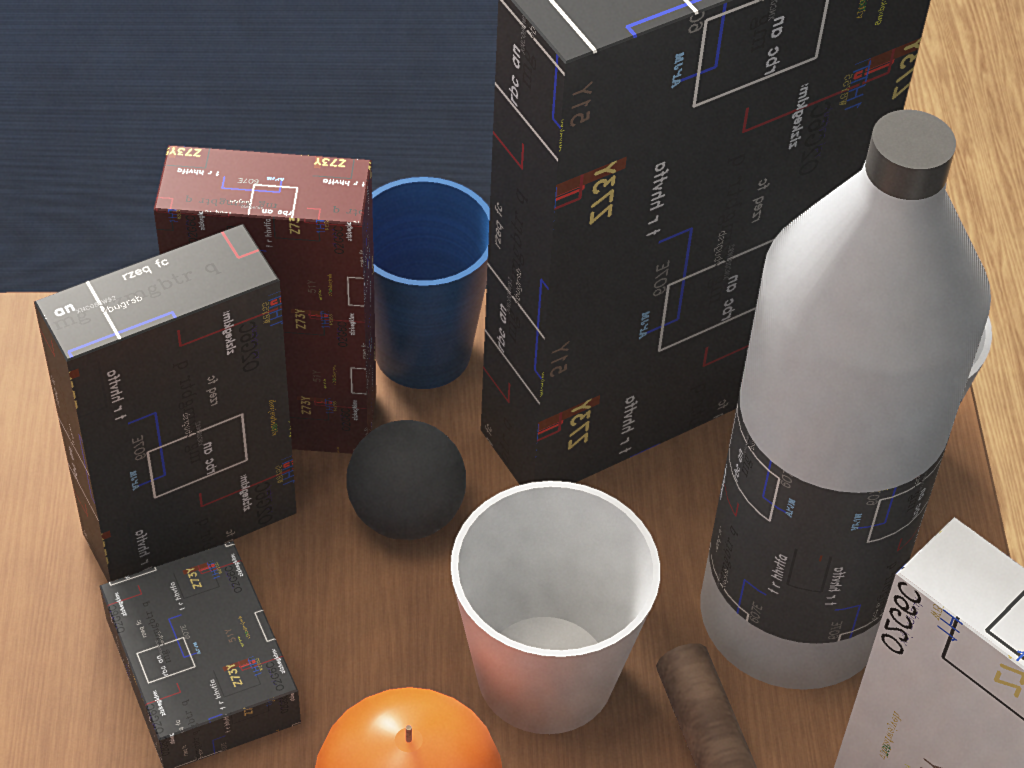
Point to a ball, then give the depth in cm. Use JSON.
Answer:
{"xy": [406, 480], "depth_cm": 98.6}

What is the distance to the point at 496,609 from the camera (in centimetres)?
97.9

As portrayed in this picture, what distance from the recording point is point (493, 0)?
139.0 centimetres

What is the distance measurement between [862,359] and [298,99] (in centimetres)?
73.0

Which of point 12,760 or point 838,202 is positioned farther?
point 12,760

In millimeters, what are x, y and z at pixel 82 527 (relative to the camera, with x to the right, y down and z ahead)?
(-203, 68, 1014)

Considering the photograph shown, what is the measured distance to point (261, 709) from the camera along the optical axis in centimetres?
93.9

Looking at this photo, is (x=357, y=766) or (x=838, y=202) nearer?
(x=838, y=202)

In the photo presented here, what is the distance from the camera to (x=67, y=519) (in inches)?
40.47

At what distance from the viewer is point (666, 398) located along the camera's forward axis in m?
1.039

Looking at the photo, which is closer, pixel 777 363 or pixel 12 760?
pixel 777 363

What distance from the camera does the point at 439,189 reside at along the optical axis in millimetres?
1051

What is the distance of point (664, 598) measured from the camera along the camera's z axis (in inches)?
39.86

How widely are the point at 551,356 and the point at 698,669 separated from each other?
155 millimetres

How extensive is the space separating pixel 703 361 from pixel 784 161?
12.7cm

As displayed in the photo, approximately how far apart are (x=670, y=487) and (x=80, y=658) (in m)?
0.294

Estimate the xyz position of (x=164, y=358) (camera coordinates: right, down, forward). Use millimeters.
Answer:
(-146, -11, 900)

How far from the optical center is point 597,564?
0.964 metres

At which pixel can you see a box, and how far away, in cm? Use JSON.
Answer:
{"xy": [173, 401], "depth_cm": 92.3}
